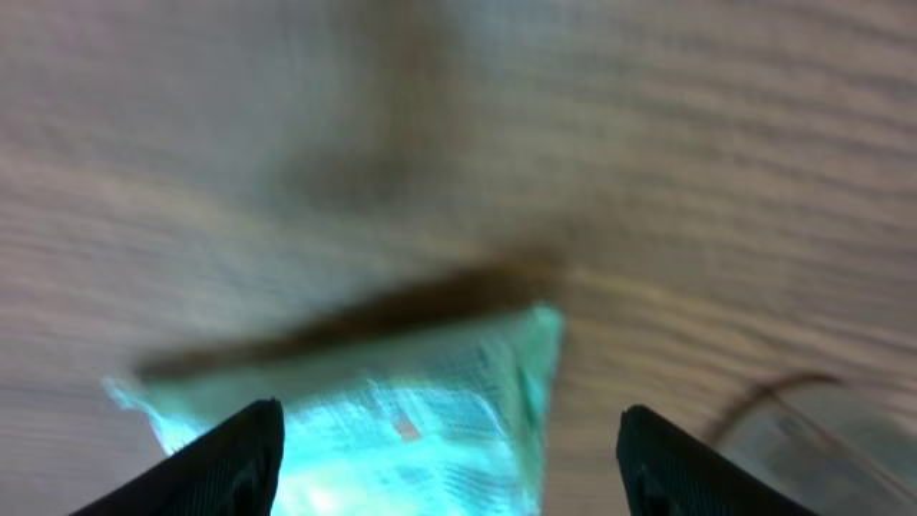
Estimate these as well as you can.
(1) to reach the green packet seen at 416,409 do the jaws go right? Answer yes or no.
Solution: No.
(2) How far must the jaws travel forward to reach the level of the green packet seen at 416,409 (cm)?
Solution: 3.6
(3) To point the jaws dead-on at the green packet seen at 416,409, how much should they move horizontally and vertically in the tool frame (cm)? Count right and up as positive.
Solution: (-1.2, -2.9)
